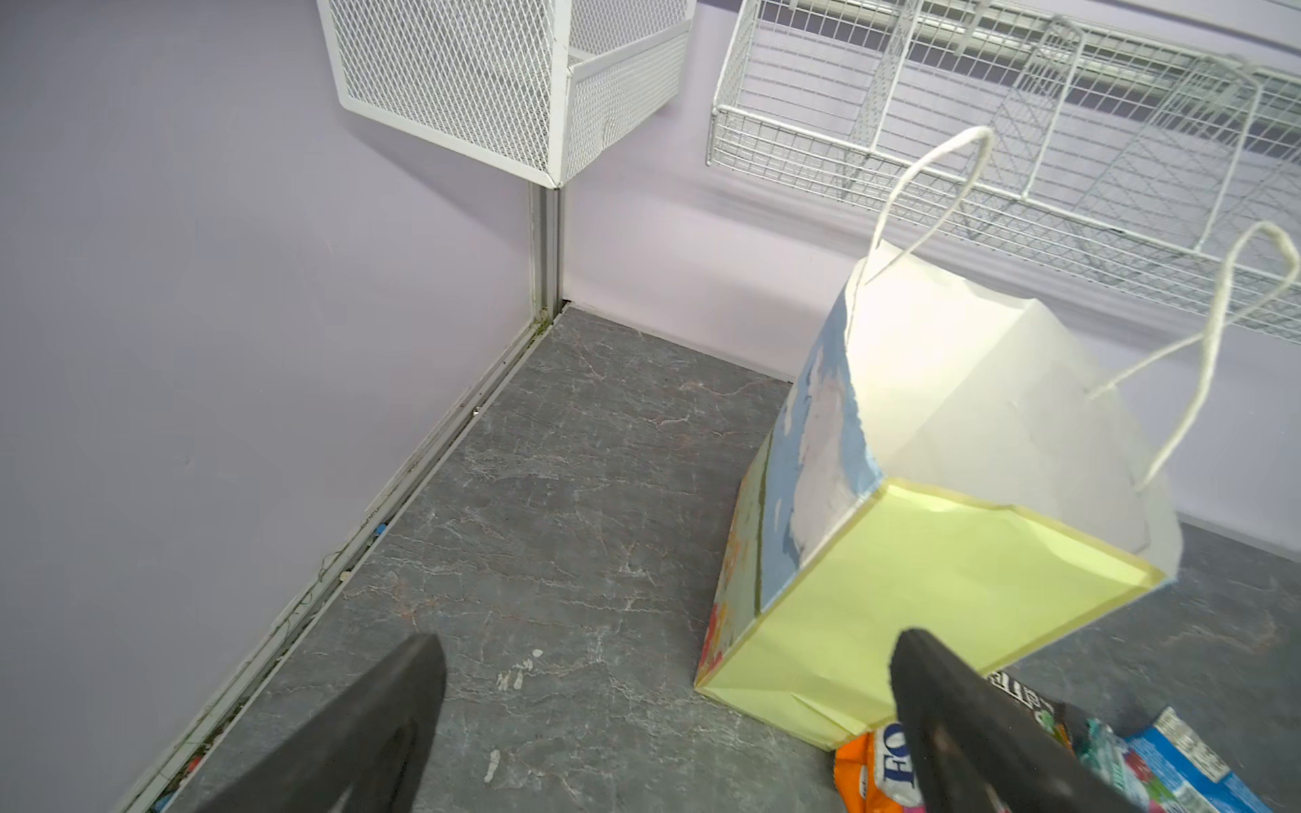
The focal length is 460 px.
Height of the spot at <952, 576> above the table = 22.4 centimetres
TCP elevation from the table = 28.6 centimetres
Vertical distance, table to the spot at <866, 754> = 2.8 centimetres
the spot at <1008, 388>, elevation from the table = 21.6 centimetres
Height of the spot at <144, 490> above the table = 13.0 centimetres
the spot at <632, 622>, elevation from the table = 0.0 centimetres
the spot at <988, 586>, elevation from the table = 22.5 centimetres
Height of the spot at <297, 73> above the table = 29.0 centimetres
